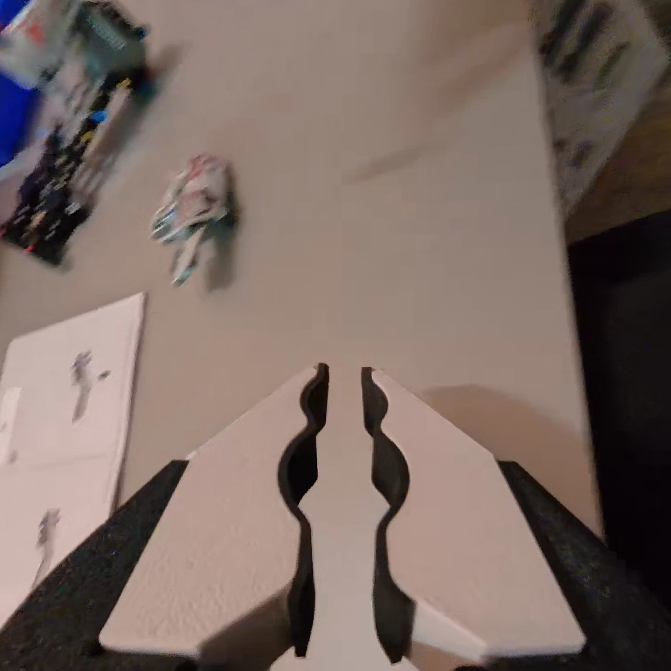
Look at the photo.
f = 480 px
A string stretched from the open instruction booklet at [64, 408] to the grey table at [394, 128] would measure 247 millimetres.
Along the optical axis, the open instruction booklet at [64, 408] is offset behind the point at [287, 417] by 187 millimetres.
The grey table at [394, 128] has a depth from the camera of 269 millimetres.
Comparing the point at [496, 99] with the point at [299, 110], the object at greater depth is the point at [299, 110].
